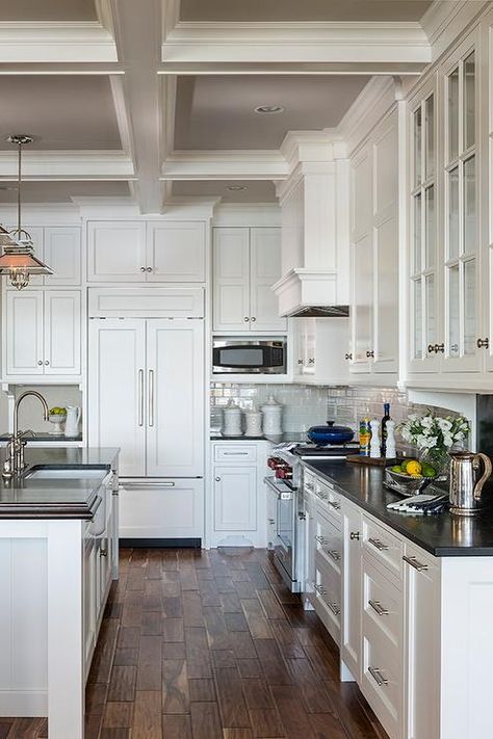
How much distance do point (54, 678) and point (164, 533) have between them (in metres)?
3.49

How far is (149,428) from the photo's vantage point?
651 centimetres

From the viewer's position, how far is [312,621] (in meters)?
4.61

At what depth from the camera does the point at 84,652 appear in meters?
3.21

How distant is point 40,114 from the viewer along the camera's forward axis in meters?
4.41

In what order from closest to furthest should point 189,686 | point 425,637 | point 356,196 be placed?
1. point 425,637
2. point 189,686
3. point 356,196

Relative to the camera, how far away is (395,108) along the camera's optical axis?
3.73m

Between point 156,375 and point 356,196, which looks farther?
point 156,375

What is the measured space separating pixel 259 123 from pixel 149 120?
790 mm

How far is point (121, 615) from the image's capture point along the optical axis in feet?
15.4

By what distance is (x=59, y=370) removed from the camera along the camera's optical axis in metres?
6.63

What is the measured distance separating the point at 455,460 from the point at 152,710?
1.67 m

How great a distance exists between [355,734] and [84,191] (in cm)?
437

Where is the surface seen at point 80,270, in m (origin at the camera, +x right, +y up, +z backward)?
(-1.36, 0.81, -6.63)

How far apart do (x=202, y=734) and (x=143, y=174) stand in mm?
3355

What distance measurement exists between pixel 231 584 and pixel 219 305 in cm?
237

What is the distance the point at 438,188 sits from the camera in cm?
315

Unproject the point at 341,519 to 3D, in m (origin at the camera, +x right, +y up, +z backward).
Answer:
(0.44, -0.69, -3.70)

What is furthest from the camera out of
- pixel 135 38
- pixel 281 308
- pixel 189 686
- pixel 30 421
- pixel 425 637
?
pixel 30 421

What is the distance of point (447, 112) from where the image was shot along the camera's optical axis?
3074 millimetres

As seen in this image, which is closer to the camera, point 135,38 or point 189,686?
point 135,38

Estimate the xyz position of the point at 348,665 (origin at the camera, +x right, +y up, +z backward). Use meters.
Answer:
(0.45, -1.30, -3.55)
